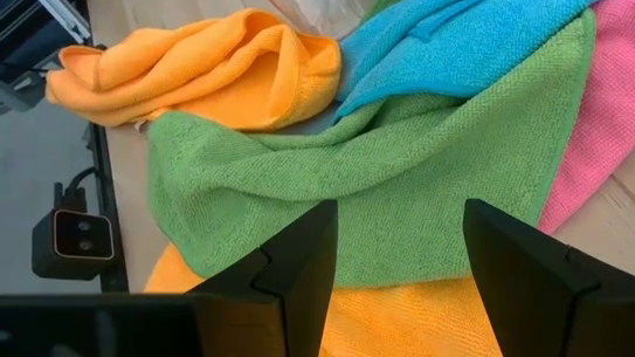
Q: From the wrist camera view, is the blue cloth at (x=450, y=39) on the gripper's left side? Reply YES or NO.
A: NO
Q: Lining up with the small microfiber towel at (x=235, y=70) — what's the left/right and up/down move for the gripper? A rough figure will do.
A: Translate 5 inches left and 0 inches up.
Q: Give the along-axis distance from the fingertip plane to the small microfiber towel at (x=235, y=70). A rough figure will do.
A: 9 inches or so.
